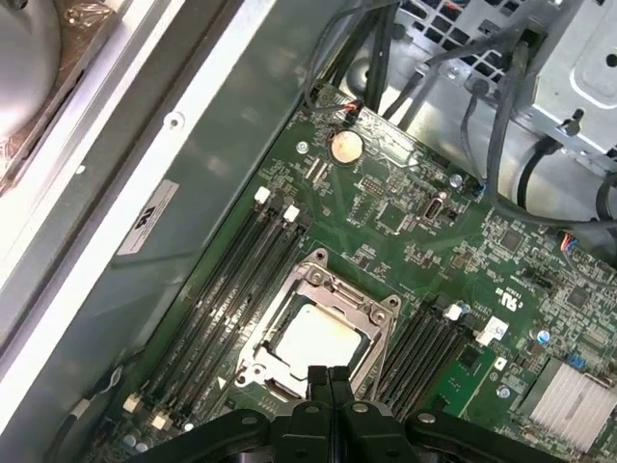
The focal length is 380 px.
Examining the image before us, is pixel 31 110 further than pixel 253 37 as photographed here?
Yes

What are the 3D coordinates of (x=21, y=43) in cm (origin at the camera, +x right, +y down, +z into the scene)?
(-17.0, -11.4, 22.6)

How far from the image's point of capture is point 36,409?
14.5 cm

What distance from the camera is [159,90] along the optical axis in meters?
0.093

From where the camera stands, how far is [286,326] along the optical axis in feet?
0.783

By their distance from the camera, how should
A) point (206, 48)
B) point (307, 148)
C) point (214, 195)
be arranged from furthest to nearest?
point (307, 148) → point (214, 195) → point (206, 48)

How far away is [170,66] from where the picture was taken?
0.093m

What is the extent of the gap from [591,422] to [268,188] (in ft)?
0.831

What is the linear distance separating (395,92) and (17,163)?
0.264 meters

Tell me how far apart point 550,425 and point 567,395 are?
22 mm

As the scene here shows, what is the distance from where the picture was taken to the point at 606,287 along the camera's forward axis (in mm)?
248

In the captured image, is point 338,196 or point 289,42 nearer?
point 289,42

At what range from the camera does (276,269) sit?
0.788ft

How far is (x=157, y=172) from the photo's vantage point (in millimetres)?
95

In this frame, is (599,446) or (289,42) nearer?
(289,42)

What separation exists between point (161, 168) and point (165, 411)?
18.9 cm

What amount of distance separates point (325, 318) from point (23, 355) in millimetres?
166

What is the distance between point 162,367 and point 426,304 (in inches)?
6.76

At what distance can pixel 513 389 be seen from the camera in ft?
0.811

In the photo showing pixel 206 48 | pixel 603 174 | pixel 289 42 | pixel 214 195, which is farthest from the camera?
pixel 603 174

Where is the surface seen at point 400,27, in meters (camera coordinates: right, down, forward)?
(0.063, -0.139, 0.253)

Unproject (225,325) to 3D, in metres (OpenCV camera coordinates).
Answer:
(-0.051, 0.056, 0.241)

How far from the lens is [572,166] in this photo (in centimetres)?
26.2
